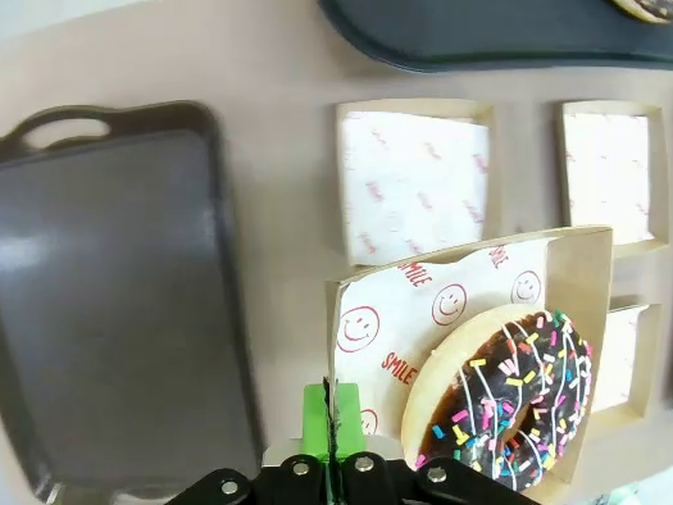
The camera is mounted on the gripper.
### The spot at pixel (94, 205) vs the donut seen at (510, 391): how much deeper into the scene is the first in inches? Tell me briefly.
Depth difference is 8.4 inches.

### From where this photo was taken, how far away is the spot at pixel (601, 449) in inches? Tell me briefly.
It's roughly 18.2 inches from the lens.

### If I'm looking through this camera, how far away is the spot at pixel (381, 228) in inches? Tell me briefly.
Roughly 15.5 inches from the viewpoint.

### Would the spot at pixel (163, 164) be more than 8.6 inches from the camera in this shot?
yep

